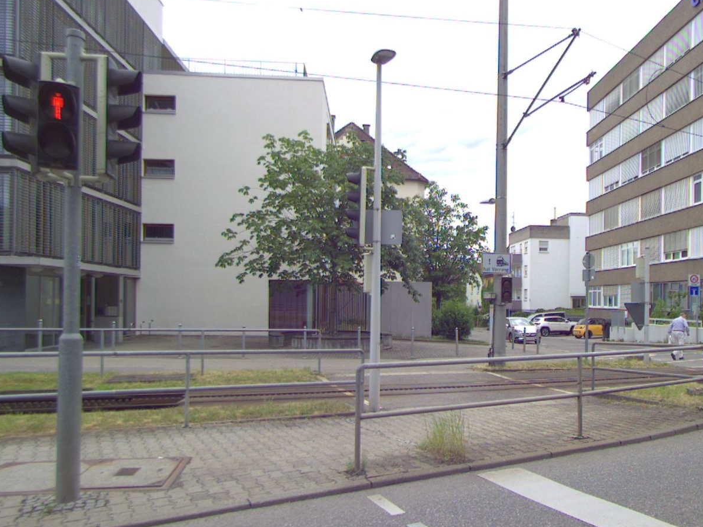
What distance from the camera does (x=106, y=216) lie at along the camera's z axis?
23651 mm

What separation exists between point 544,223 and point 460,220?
39.0 meters

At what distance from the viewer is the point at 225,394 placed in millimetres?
9768

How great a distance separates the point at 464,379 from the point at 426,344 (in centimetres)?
917

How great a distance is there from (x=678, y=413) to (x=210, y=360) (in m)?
10.7

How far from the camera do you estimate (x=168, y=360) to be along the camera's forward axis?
14.3 meters

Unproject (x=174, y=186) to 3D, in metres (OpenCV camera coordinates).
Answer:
(-7.58, -3.18, 26.37)

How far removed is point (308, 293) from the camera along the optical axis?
2639cm

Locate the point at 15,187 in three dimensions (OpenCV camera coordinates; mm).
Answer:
(-9384, -2004, 17612)

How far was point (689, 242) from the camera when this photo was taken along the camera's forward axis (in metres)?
35.6

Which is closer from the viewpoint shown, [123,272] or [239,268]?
[239,268]

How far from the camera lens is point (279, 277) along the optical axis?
1036 inches

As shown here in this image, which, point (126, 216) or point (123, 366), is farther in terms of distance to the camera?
point (126, 216)

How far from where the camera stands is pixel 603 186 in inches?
2007

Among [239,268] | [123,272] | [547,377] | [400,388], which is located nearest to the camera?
[400,388]

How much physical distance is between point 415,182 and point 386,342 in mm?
28946

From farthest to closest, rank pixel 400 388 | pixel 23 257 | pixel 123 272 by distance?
1. pixel 123 272
2. pixel 23 257
3. pixel 400 388

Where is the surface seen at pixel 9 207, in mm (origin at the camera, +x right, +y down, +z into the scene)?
(-9558, -1468, 17638)

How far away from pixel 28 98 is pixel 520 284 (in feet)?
226

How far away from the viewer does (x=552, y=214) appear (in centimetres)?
7317

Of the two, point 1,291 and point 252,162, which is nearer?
point 1,291

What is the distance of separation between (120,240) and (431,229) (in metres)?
15.6

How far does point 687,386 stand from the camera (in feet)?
28.1
